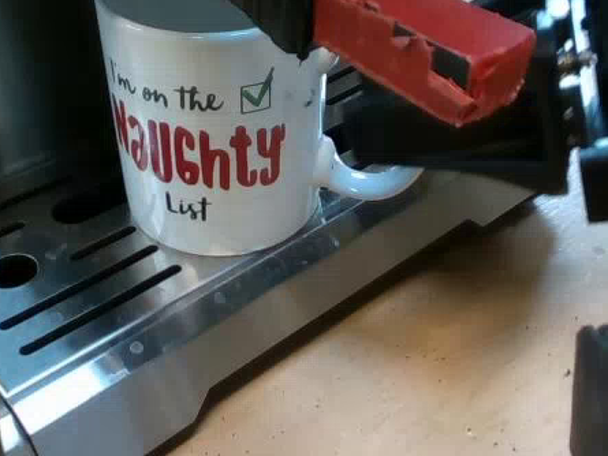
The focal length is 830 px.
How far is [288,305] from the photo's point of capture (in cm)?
32.8

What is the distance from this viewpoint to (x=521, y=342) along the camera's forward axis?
36.6cm

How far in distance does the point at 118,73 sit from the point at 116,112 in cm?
2.0

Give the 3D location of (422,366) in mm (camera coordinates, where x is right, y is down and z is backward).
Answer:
(50, 58, -353)

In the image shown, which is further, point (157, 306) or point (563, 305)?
point (563, 305)

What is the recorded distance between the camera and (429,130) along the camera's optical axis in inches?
11.23

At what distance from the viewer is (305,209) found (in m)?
0.332

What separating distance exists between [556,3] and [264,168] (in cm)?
11.1

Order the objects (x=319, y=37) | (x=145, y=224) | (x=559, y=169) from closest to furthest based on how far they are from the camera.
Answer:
(x=319, y=37) → (x=559, y=169) → (x=145, y=224)

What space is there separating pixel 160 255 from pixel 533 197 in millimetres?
211

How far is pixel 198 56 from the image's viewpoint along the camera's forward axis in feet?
0.863

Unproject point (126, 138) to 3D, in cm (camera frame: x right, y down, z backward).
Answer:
(-6.5, -3.3, -29.9)

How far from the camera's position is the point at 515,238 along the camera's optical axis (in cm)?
42.0

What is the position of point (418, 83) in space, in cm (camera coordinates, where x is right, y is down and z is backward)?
(2.4, -3.0, -17.3)

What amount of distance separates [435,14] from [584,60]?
0.093 metres

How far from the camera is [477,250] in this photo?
0.411 meters

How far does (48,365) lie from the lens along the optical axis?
0.280 meters

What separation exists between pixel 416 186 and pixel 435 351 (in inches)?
2.84

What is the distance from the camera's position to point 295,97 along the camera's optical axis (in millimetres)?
287

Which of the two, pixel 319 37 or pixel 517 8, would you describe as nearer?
pixel 319 37

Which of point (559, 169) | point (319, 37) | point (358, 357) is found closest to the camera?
point (319, 37)

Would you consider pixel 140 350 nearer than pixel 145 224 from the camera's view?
Yes

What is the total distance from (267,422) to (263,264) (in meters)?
0.063
